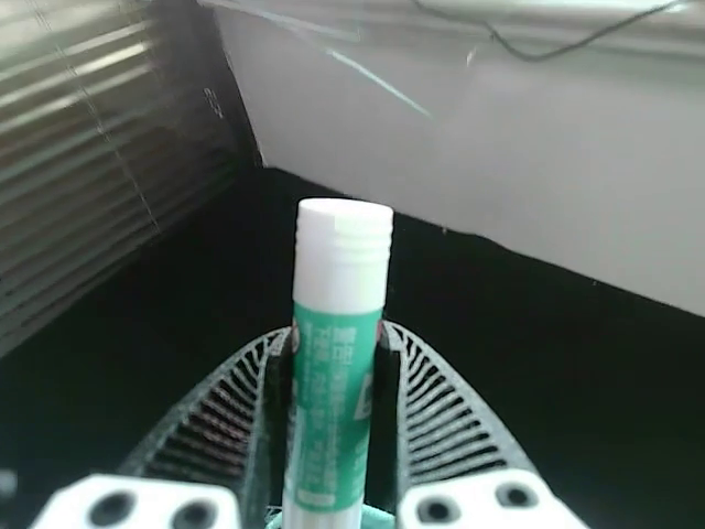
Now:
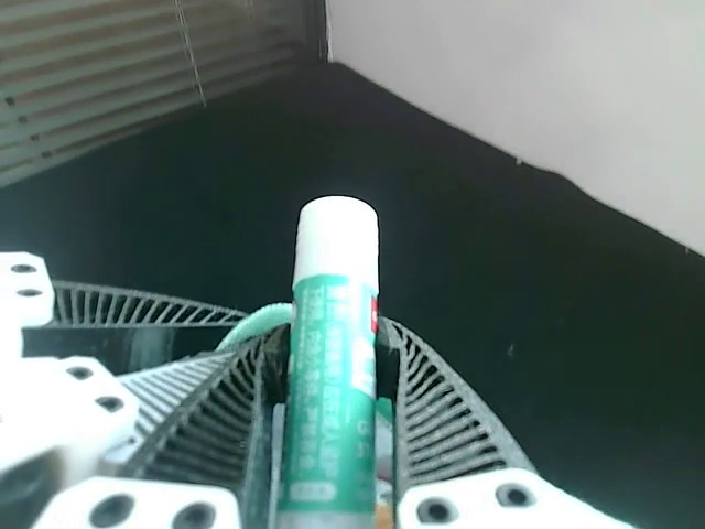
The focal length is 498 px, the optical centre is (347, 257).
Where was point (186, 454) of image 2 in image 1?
on the gripper
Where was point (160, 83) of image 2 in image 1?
[120, 228]
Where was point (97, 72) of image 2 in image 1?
[63, 236]
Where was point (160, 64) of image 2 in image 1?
[117, 213]
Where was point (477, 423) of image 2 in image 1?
on the gripper
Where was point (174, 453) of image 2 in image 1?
on the gripper
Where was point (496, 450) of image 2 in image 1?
on the gripper
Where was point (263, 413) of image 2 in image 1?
on the gripper
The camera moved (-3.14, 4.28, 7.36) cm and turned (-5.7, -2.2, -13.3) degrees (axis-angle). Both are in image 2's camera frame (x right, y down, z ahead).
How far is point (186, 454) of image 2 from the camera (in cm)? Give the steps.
Same point in image 1: it moves with the camera, so can't triangulate
Estimated depth ≈ 8.6 cm
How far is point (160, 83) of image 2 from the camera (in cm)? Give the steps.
Same point in image 1: (120, 228)
Lens distortion: small
Corrected for the turn = (120, 228) rotated by (5.7, 2.2, 13.3) degrees = (158, 130)
Shift in y = 130 - 83 = 47 px
Pixels from centre = 130 - 257 = -127 px
Depth = (focal length · move down - pixels from centre · move ahead) / shift = (498 · 4.28 - (-127) · 7.36) / 47 = (2131.44 - (-934.72)) / 47 = 3066.16 / 47 = 65.2 cm
